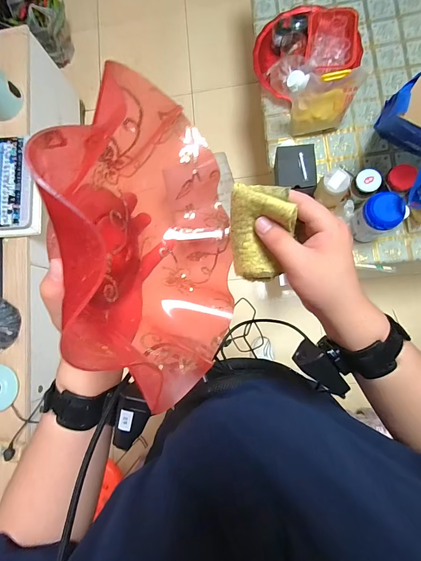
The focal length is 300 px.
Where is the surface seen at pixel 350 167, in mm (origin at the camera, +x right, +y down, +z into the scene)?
(489, -396, 1051)

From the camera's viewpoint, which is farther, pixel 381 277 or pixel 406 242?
pixel 381 277

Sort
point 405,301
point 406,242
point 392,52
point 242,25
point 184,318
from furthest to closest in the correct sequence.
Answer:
point 242,25, point 405,301, point 392,52, point 406,242, point 184,318

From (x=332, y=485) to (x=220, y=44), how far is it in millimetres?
2068

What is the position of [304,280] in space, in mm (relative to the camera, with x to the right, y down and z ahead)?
(85, 0, 271)

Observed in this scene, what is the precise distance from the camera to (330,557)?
0.184m

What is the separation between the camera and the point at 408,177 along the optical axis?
33.65 inches

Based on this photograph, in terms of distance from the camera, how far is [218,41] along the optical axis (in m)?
1.688

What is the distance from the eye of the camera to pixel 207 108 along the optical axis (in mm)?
1671

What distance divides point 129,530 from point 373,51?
5.017 ft

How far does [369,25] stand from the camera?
112.2cm

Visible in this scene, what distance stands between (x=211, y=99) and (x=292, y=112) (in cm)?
84.1

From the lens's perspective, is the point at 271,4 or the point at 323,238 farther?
the point at 271,4

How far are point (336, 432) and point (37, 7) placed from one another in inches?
89.67

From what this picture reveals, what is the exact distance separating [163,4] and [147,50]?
0.338 m

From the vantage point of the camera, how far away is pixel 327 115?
0.980 meters

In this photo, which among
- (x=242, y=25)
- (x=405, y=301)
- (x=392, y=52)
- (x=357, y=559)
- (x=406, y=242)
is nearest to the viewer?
(x=357, y=559)

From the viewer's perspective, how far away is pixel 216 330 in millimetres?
317

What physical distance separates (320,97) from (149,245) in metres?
0.894

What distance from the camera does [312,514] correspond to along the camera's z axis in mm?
213

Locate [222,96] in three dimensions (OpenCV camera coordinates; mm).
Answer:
(68, -1007, 1647)

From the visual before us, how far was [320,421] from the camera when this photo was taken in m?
0.349

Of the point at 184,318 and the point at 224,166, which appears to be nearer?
the point at 184,318
